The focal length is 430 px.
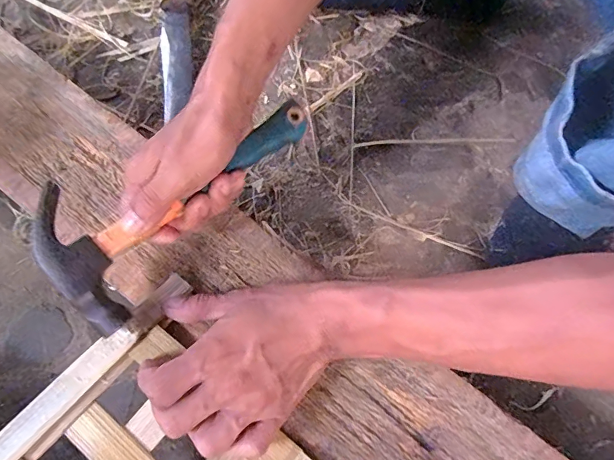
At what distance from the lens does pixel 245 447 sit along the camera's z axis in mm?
267

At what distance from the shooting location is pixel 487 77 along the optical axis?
1.548 ft

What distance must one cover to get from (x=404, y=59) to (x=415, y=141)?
108 mm

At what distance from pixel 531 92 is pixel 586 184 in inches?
10.12

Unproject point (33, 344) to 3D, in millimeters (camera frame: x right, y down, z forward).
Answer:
(-231, 96, 346)

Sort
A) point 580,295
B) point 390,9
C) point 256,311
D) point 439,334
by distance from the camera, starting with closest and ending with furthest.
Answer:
point 580,295 → point 439,334 → point 256,311 → point 390,9

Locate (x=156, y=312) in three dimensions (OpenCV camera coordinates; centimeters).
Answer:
(-11.0, 6.1, 30.7)

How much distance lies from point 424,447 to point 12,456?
0.885 feet

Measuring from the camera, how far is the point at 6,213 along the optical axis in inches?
14.85

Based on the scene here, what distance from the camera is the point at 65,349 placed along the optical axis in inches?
13.63

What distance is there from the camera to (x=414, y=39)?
49.4 cm

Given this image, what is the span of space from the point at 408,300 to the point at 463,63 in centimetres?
33.5

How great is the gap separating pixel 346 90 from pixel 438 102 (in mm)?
98

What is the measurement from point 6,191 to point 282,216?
236 mm

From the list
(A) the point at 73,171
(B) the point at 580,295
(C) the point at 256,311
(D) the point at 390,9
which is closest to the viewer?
(B) the point at 580,295

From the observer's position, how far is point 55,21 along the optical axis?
45.8 cm

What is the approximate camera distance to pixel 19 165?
0.349 meters

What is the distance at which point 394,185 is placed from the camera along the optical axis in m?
0.425

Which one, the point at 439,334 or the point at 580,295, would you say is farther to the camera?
the point at 439,334

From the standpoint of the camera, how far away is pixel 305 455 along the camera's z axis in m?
0.285

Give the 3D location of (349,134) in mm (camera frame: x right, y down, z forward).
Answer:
(42, -98, 442)

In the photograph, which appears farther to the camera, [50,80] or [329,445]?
[50,80]

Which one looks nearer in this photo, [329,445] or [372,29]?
[329,445]
